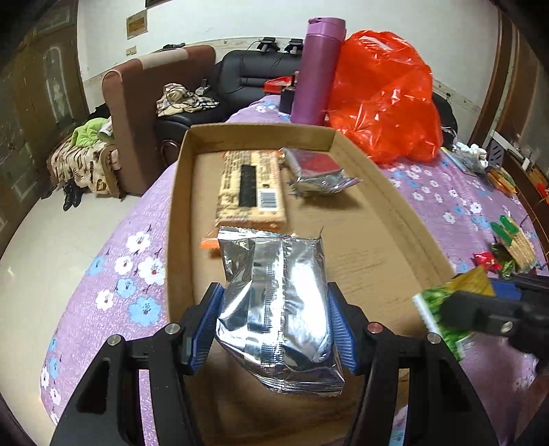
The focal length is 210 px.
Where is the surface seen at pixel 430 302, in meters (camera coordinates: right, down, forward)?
(0.082, 0.038, 0.084)

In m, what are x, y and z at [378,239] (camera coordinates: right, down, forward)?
(0.102, 0.008, 0.187)

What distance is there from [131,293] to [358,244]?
19.4 centimetres

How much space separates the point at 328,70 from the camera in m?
0.267

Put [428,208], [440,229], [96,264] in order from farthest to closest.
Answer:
[428,208] > [440,229] > [96,264]

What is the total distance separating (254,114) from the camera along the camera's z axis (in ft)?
1.165

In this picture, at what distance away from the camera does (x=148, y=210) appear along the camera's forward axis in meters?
0.183

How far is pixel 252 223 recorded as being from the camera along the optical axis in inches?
6.10

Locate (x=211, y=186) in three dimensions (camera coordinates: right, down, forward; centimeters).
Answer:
(-6.4, -4.6, 20.8)

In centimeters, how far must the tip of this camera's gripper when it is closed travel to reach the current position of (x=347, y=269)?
6.7

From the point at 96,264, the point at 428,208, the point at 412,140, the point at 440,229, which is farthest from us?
the point at 412,140

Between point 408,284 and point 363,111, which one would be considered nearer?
point 408,284

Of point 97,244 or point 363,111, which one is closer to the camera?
point 363,111

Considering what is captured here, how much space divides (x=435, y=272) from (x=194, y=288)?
0.201m

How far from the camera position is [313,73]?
27.0 cm

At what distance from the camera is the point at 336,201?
21.3 cm

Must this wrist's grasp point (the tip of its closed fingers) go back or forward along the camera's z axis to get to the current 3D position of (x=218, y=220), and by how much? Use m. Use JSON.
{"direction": "forward", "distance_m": 0.021}

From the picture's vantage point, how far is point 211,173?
0.221 metres

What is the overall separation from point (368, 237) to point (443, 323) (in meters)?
0.123

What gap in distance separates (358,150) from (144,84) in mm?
1192

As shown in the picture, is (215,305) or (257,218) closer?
(215,305)

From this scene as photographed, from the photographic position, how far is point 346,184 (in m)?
0.194

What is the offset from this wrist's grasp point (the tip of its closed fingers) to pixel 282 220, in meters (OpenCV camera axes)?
(0.006, -0.042, 0.028)

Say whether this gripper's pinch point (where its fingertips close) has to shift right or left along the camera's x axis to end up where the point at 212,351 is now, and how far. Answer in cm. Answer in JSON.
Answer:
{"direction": "left", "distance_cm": 3.8}

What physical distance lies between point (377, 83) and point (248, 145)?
0.251 metres

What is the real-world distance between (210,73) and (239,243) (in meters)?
1.686

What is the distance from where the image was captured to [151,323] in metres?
0.118
